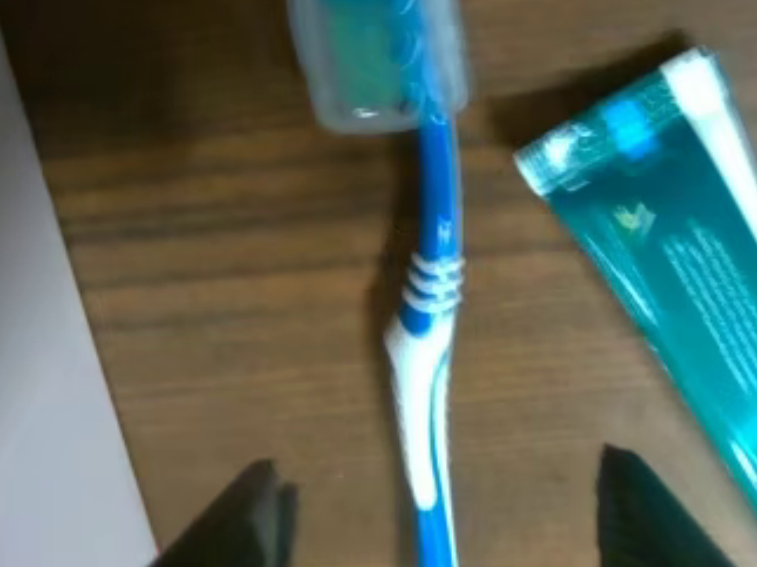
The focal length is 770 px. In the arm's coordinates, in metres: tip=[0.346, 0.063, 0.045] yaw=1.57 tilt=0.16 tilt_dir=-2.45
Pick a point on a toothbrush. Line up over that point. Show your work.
Toothbrush: pixel (421, 332)
Spot straight below the gripper: (439, 325)
Gap right in the picture: about -0.004 m
Gap up in the picture: about -0.002 m
Picture right, in the arm's axes = (cos(yaw), sin(yaw)) = (cos(1.57), sin(1.57)) = (0.001, 1.000)
Picture up, in the arm's axes = (-sin(yaw), cos(yaw)) = (-1.000, 0.001)
Move = gap right * picture right + gap up * picture up = -0.004 * (0.001, 1.000) + (-0.002) * (-1.000, 0.001) = (0.002, -0.004) m
Goal = tip + move = (0.346, 0.063) + (0.002, -0.004) = (0.348, 0.059) m
Length of the move = sqrt(0.002^2 + (-0.004)^2) = 0.004 m
Lined up before moving (within 0.02 m)? 0.004 < 0.02, so yes
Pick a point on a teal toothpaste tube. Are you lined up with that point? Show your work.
Teal toothpaste tube: pixel (640, 172)
Spot straight below the gripper: (439, 325)
Gap right in the picture: about 0.032 m
Gap up in the picture: about 0.032 m
Picture right, in the arm's axes = (cos(yaw), sin(yaw)) = (cos(1.57), sin(1.57)) = (0.001, 1.000)
Picture up, in the arm's axes = (-sin(yaw), cos(yaw)) = (-1.000, 0.001)
Move = gap right * picture right + gap up * picture up = 0.032 * (0.001, 1.000) + 0.032 * (-1.000, 0.001) = (-0.032, 0.032) m
Goal = tip + move = (0.346, 0.063) + (-0.032, 0.032) = (0.314, 0.095) m
Length of the move = sqrt((-0.032)^2 + 0.032^2) = 0.045 m
Lined up (within 0.02 m)? 0.045 >= 0.02, so no
